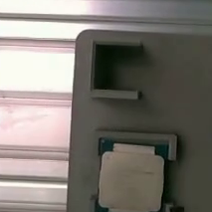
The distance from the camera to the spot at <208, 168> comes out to 28.1 cm.
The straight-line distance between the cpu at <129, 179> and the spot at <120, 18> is 11.5 cm.
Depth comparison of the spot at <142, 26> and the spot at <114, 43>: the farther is the spot at <142, 26>.
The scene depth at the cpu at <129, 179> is 27.1 cm.
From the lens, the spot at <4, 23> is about 29.6 cm away.
